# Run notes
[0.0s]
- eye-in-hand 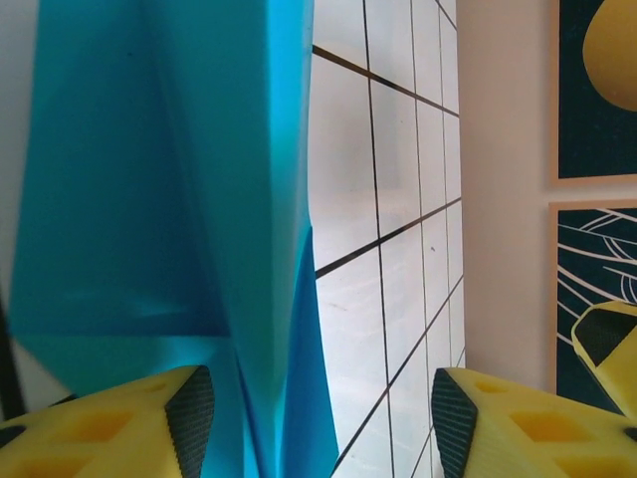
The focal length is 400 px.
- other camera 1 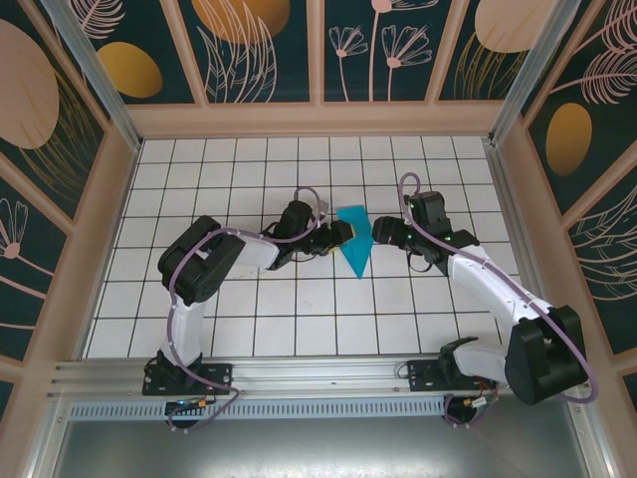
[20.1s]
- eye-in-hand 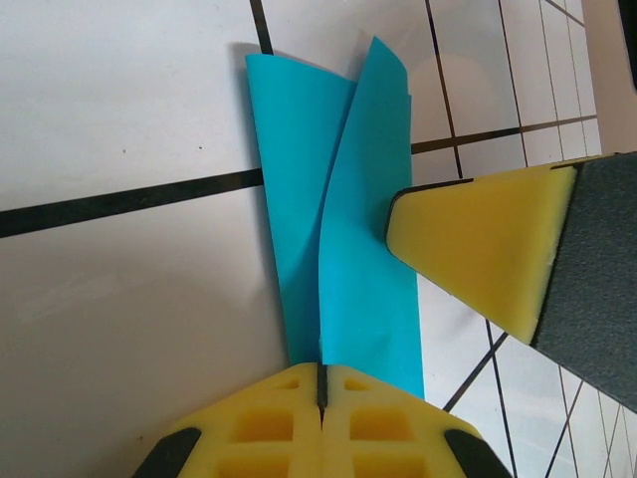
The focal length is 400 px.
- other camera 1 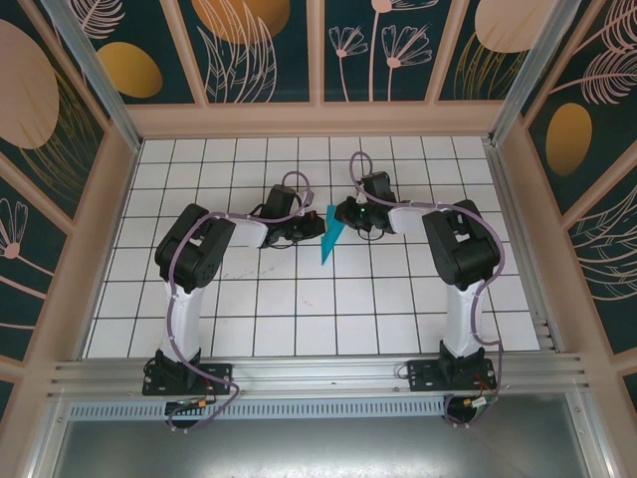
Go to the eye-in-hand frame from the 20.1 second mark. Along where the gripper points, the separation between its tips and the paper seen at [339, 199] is 3.3 centimeters.
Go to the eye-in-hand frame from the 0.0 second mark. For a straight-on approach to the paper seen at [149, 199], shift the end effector 4.4 centimeters left and 3.7 centimeters up.
